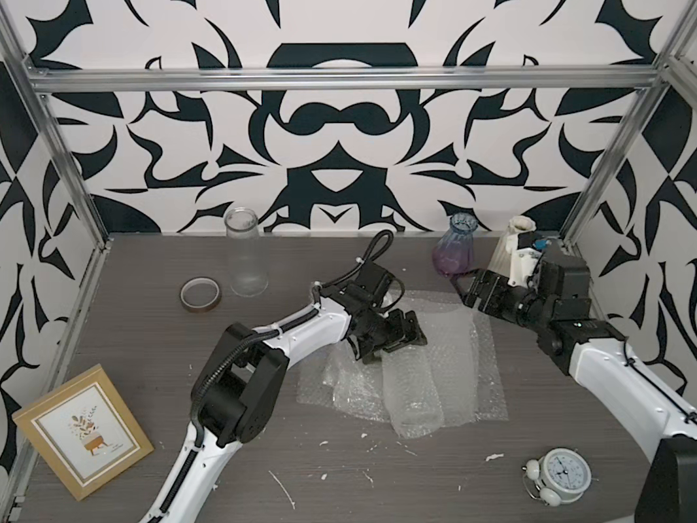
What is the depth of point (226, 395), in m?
0.609
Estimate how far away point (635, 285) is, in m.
1.014
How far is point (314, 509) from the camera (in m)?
0.833
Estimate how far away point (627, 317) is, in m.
1.060
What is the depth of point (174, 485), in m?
0.631
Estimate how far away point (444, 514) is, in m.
0.833
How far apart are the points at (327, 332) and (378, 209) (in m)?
0.583
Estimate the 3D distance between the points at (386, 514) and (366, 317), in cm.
33.3
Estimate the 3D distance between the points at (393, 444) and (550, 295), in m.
0.393
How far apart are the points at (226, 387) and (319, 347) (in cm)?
16.6
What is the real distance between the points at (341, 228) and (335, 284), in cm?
43.4
